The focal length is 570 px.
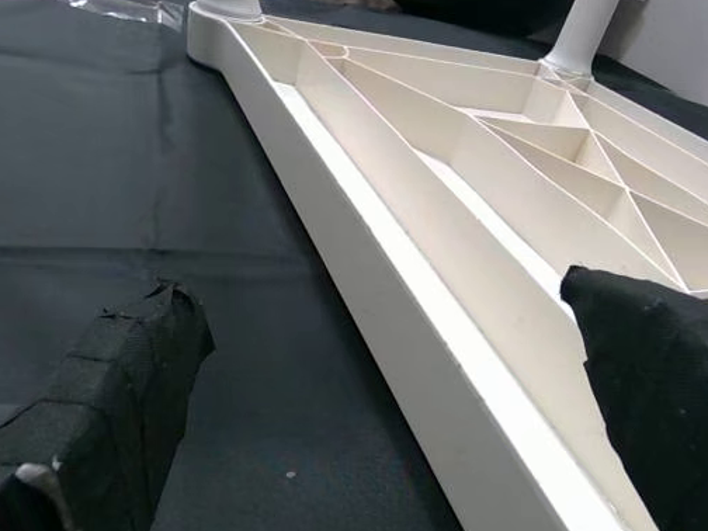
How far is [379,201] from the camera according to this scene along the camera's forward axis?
23.3 centimetres

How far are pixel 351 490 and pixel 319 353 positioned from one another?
49mm

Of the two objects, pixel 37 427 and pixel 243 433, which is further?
pixel 243 433

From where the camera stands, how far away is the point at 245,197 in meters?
0.254

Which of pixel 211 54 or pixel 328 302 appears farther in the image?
pixel 211 54

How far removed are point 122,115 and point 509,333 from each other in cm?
22.3

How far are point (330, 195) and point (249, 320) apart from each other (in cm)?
5.4

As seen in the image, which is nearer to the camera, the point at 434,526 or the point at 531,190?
the point at 434,526

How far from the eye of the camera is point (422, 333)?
0.520 ft

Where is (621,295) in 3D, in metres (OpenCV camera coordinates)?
(0.041, 0.005, 0.088)

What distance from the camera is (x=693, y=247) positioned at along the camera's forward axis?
253 millimetres

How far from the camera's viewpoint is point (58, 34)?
14.40 inches

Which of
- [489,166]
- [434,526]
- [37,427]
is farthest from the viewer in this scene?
[489,166]

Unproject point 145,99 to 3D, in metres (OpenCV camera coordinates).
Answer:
(-0.116, -0.093, 0.315)

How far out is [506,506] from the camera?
0.127m

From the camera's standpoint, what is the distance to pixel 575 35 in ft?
1.570

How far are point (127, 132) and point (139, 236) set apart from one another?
0.089m

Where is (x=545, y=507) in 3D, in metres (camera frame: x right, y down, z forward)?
(0.039, 0.050, 0.119)

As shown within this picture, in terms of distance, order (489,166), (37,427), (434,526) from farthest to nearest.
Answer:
(489,166) > (434,526) > (37,427)

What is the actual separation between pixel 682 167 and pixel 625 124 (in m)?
0.064

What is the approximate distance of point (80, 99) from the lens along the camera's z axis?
0.294m

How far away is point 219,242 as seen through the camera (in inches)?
8.71
